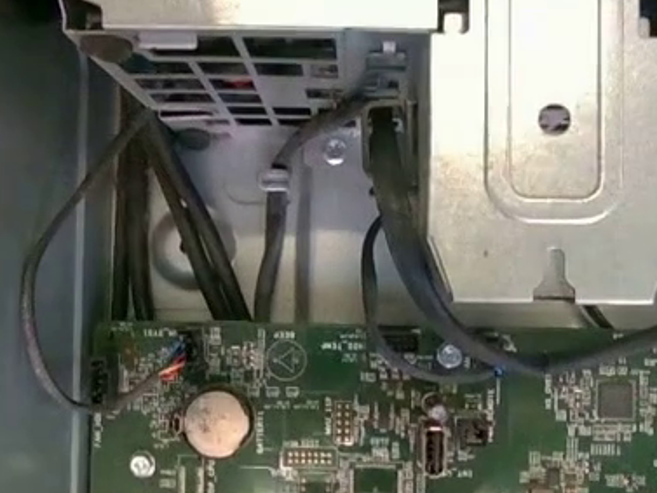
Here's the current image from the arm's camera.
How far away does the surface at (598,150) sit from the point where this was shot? 13.3 cm, roughly.
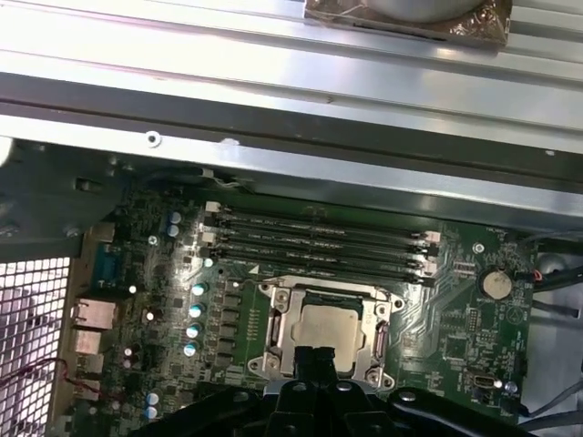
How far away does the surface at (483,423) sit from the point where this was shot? 9.3 cm, roughly.
